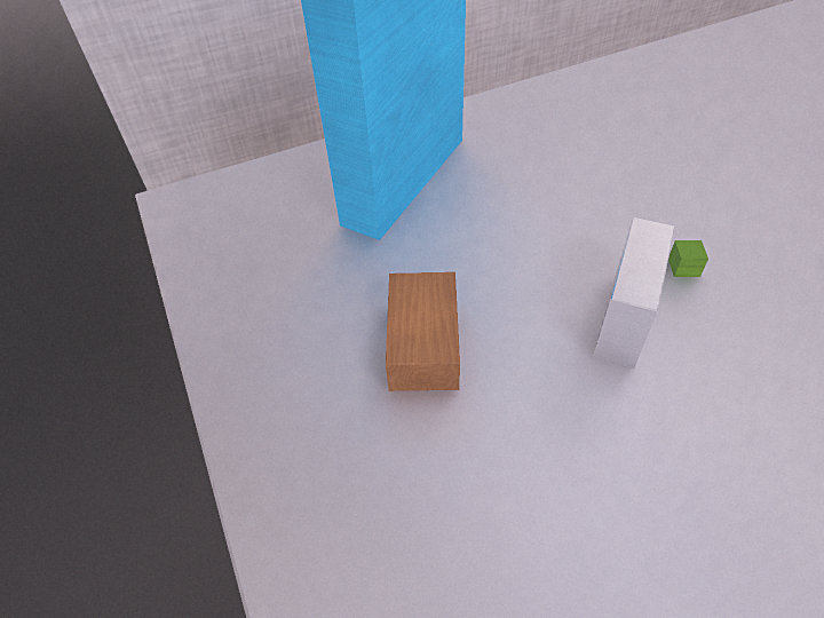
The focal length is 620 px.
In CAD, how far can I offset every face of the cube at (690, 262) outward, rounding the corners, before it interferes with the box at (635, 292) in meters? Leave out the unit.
0.02

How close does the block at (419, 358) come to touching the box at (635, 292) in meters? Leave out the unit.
0.09

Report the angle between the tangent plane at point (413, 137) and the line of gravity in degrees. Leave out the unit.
0

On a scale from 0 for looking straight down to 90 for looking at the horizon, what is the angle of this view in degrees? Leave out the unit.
40

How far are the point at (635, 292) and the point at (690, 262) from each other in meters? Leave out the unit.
0.11

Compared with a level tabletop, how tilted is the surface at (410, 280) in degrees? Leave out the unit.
0

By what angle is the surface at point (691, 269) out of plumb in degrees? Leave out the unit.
0

